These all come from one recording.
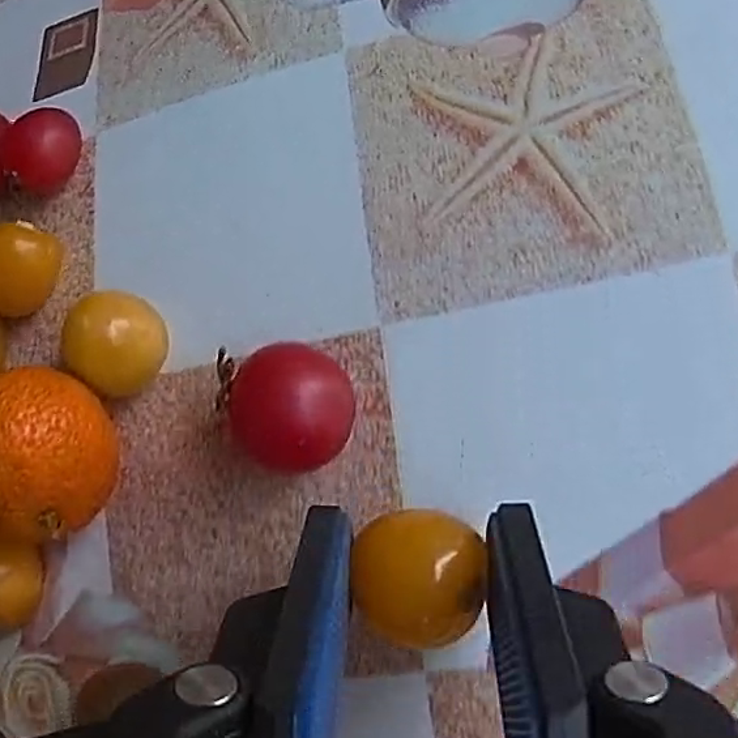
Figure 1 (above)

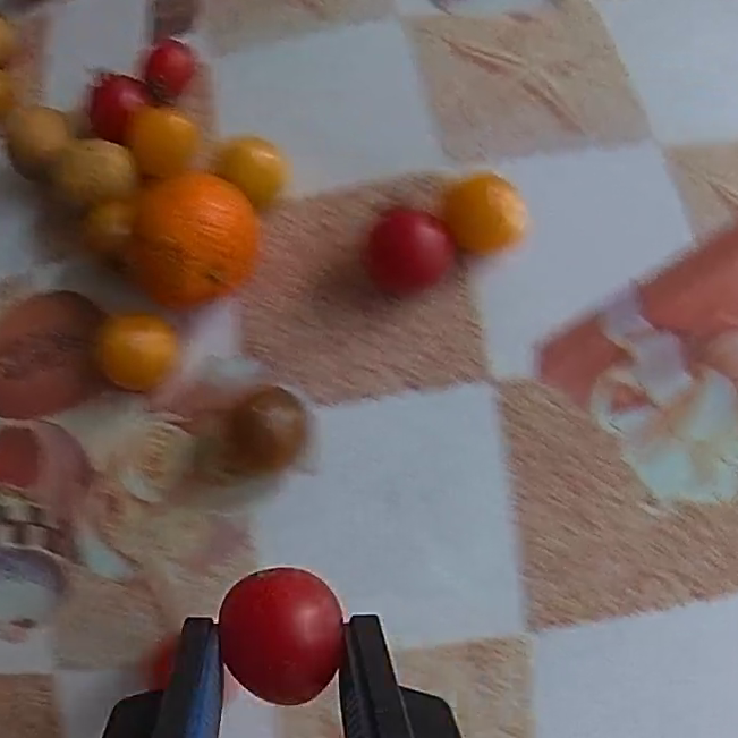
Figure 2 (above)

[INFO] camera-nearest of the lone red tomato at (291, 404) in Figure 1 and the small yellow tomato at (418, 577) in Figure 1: the small yellow tomato
